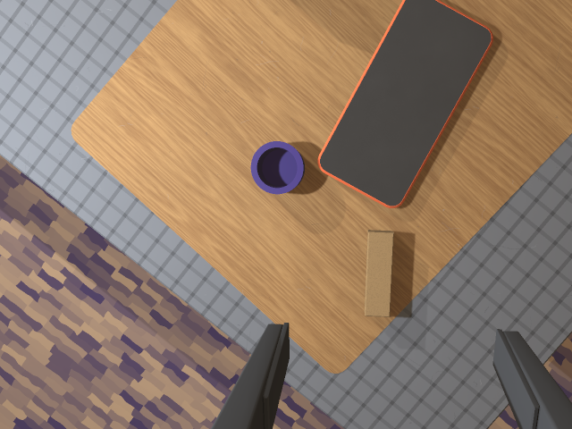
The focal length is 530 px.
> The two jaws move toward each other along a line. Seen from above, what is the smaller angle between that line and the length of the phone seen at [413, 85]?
roughly 62 degrees
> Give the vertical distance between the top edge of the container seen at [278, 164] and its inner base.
roughly 1.7 centimetres
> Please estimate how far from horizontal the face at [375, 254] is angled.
roughly 0 degrees
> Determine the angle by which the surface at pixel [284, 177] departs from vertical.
roughly 90 degrees
